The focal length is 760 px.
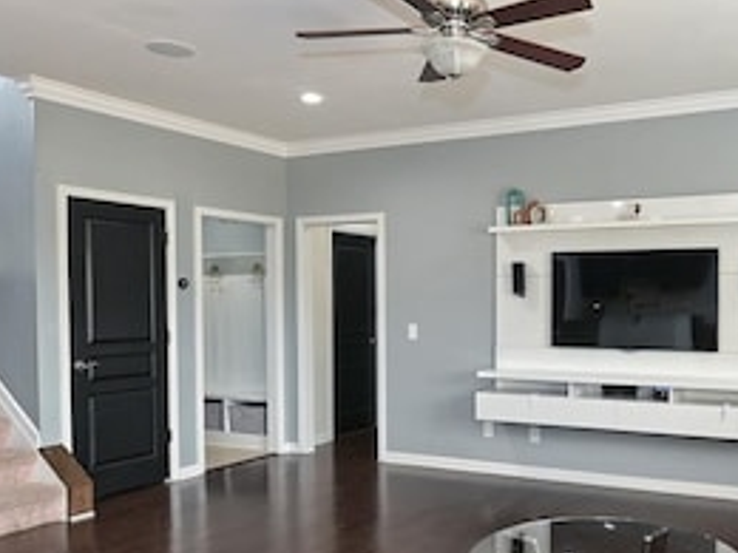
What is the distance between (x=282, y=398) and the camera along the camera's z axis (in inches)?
275

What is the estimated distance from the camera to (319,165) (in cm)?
683

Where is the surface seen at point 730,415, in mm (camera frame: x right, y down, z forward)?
(2269, 874, 4389)

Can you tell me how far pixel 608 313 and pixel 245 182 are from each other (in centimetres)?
319

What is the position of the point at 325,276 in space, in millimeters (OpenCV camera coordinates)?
(-328, 18, 7342)

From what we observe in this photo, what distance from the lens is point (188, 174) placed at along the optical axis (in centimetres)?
628

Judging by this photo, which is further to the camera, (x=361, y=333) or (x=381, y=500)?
(x=361, y=333)

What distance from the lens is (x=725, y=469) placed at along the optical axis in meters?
4.70

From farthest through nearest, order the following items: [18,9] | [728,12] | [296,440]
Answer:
[296,440]
[18,9]
[728,12]

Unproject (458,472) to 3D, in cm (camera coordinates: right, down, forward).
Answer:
(73, 154, 588)

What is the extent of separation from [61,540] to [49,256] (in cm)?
177

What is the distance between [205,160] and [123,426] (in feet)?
6.86

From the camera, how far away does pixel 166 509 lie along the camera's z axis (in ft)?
17.4

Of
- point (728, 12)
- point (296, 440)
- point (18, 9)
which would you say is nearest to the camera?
point (728, 12)

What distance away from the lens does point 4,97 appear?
18.6 feet

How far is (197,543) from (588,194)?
11.1 feet

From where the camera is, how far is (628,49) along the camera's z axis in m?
4.02

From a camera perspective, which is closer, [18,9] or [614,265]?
[18,9]

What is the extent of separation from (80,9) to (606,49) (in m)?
2.58

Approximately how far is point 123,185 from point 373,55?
2.28 meters

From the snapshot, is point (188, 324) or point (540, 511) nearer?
point (540, 511)

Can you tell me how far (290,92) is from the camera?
5.27 meters

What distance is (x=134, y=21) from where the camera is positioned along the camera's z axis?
4.15 m
